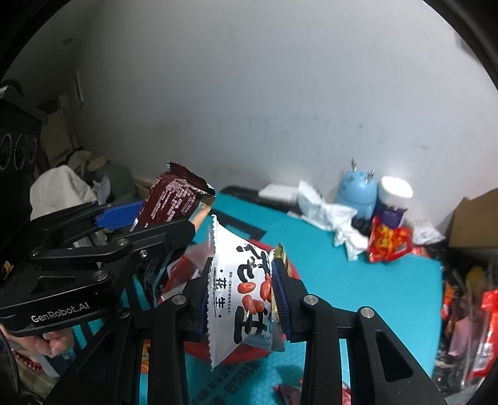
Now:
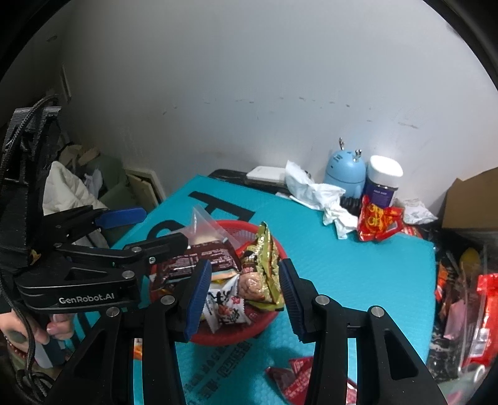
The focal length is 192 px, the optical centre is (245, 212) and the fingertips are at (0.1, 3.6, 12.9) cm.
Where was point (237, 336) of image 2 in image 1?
[245, 355]
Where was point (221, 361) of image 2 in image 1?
[228, 378]
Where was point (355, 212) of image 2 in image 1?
[365, 233]
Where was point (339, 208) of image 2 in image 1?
[350, 229]
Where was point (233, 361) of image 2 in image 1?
[241, 378]
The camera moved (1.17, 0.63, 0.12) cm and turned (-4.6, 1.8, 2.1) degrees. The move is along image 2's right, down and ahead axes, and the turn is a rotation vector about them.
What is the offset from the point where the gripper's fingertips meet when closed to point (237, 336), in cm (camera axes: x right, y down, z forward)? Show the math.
Match in image 1: (245, 355)
Lens distortion: too large to triangulate
Depth ≈ 15.9 cm
Right of the camera ≈ -0.8 cm
Down from the camera ≈ 12.2 cm
Offset = (right, down, depth) - fingertips = (-0.8, 12.2, 15.9) - (0.1, 3.6, 12.9) = (-0.9, 8.6, 3.0) cm
Between the fingers? no
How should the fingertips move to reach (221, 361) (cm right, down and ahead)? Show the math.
Match in image 1: (228, 378)
Lens distortion: too large to triangulate
Depth ≈ 18.3 cm
Right of the camera ≈ -3.0 cm
Down from the camera ≈ 18.4 cm
Offset = (right, down, depth) - fingertips = (-3.0, 18.4, 18.3) - (0.1, 3.6, 12.9) = (-3.1, 14.8, 5.4) cm
Between the fingers? no
